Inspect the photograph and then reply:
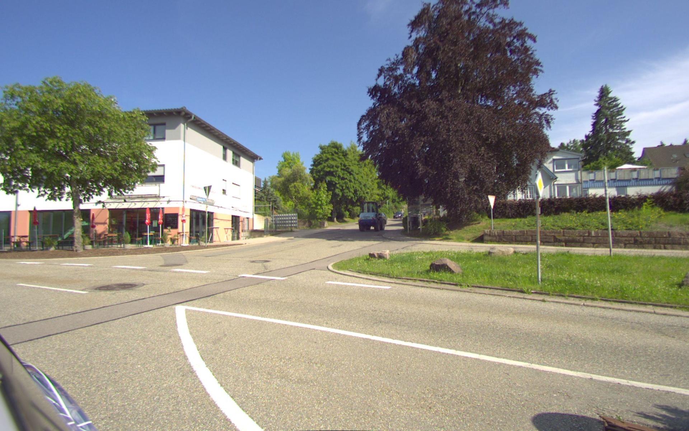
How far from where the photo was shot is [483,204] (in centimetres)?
2193

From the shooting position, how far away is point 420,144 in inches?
812

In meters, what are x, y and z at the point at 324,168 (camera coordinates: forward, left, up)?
(47.20, 1.88, 5.82)

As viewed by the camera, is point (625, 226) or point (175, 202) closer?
point (625, 226)

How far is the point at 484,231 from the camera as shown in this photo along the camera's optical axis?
76.6 feet

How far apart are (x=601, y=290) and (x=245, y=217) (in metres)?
31.5

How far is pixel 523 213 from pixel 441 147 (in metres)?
16.7

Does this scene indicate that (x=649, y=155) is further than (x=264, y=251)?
Yes

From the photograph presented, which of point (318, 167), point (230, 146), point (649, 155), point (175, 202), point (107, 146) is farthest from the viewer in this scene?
point (649, 155)

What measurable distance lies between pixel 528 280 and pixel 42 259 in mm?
20278

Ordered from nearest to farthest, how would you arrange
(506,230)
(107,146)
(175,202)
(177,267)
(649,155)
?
(177,267) → (107,146) → (506,230) → (175,202) → (649,155)

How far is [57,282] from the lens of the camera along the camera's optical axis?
983 centimetres

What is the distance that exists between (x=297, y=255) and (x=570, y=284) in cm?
1144

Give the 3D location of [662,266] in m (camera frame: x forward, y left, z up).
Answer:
(9.36, -8.45, -1.33)

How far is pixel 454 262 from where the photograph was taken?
465 inches

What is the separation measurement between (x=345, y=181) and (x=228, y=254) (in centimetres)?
3432

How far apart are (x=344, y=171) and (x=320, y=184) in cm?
362

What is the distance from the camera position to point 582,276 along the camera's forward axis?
8775 mm

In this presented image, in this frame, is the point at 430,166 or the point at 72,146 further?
the point at 430,166

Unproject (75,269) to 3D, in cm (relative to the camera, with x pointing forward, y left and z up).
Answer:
(1323, 974, -198)

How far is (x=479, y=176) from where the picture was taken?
20862mm

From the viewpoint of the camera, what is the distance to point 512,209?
32.6m

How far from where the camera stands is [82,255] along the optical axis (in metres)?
17.3
